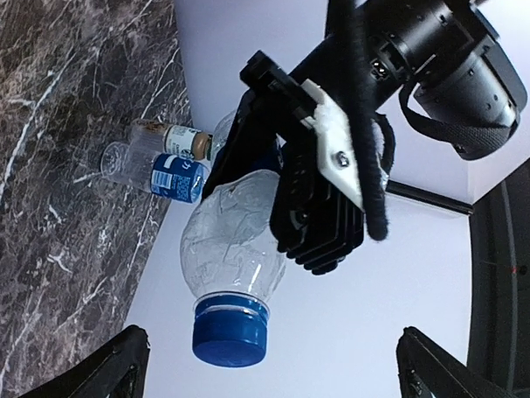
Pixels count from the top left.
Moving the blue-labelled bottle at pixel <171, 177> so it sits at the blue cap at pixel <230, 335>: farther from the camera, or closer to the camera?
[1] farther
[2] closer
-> [2]
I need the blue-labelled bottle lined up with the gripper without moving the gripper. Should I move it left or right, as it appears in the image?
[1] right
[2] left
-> [1]
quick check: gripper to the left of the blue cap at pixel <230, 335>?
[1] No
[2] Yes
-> [1]
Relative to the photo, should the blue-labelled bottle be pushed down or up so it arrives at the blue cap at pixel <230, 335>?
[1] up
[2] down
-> [2]
